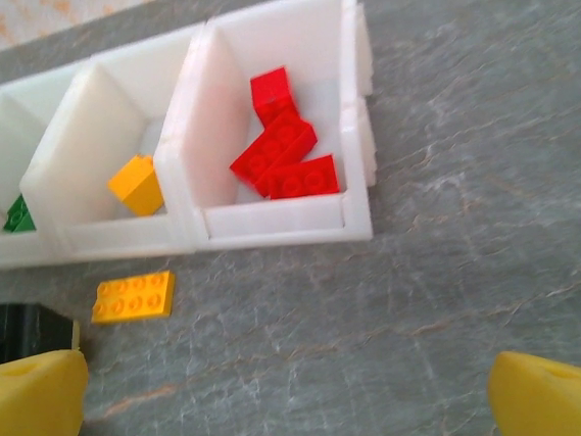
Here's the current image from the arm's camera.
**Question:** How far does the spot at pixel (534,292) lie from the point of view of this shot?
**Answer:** about 214 mm

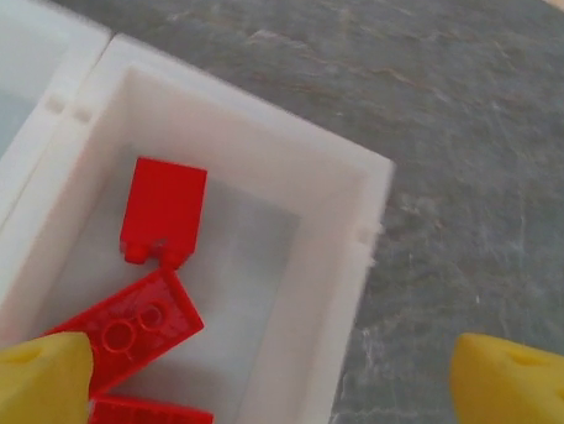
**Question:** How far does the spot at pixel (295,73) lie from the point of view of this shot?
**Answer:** about 287 mm

